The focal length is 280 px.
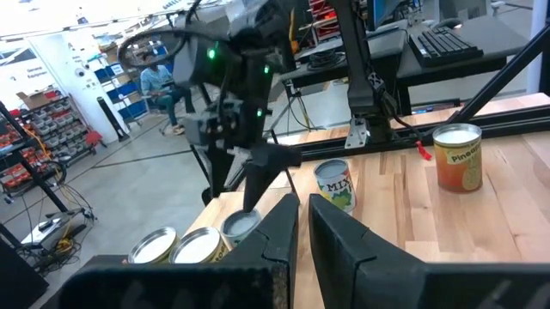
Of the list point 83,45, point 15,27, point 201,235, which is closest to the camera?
point 201,235

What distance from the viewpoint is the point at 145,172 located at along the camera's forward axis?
3912 mm

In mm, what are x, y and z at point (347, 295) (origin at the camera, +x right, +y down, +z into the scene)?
(16, 31, 62)

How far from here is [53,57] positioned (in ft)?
15.670

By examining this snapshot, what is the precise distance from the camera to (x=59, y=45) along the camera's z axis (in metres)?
4.799

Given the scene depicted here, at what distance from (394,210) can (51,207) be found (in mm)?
4351

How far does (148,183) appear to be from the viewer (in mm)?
3520

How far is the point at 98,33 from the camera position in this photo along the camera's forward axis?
5079 millimetres

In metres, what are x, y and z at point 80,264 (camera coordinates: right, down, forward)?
(-1.714, 0.937, 2.394)

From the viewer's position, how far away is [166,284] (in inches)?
1.39

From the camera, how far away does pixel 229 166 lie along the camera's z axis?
1.419 ft

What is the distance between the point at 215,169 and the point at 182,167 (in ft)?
11.129

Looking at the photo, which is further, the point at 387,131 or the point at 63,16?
the point at 63,16

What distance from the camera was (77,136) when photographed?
16.849 feet

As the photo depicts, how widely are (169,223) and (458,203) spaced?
8.148ft

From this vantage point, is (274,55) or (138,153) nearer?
(274,55)

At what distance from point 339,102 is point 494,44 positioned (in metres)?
2.684
